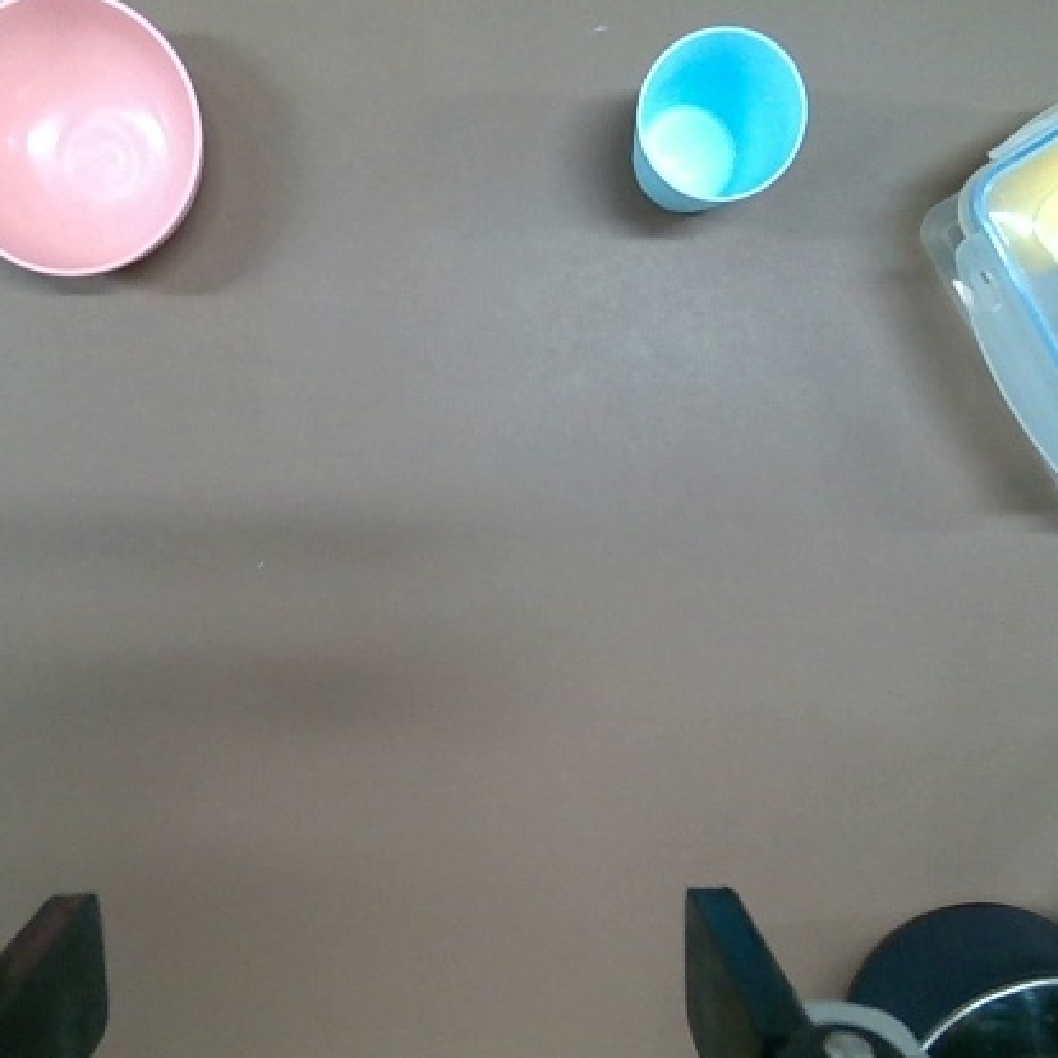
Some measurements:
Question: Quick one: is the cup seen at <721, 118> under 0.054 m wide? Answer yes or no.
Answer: No.

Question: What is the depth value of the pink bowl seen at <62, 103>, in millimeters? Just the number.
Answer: 509

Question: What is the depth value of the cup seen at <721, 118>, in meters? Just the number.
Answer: 0.508

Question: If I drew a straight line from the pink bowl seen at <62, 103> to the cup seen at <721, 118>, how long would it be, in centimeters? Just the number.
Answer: 34.1

